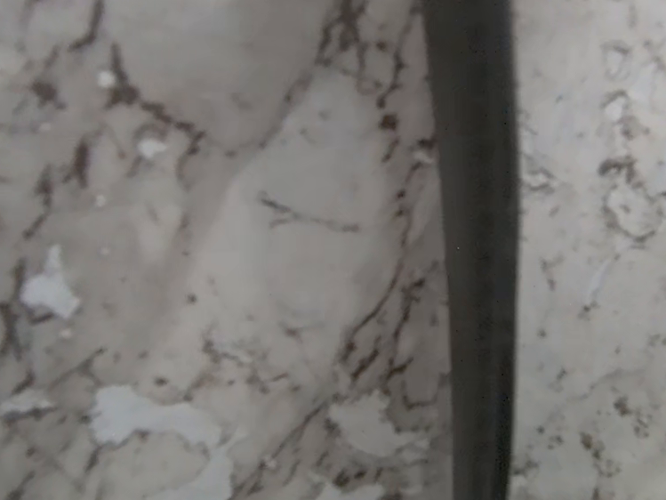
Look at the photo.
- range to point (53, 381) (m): 0.09
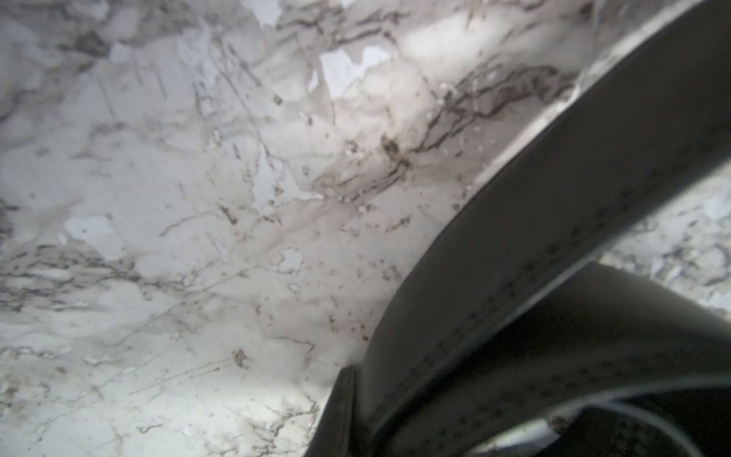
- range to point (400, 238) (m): 0.08
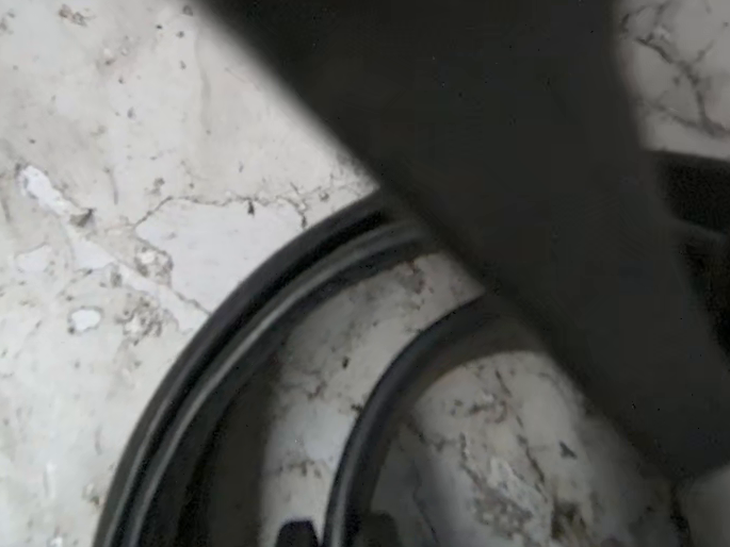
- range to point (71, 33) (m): 0.14
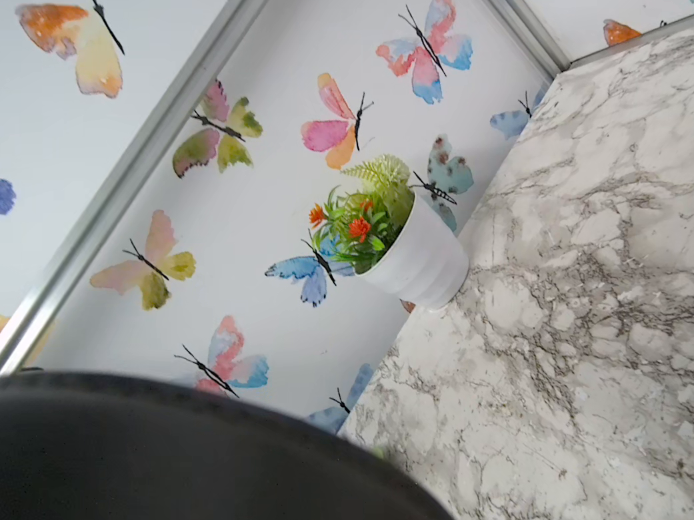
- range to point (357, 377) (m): 0.72
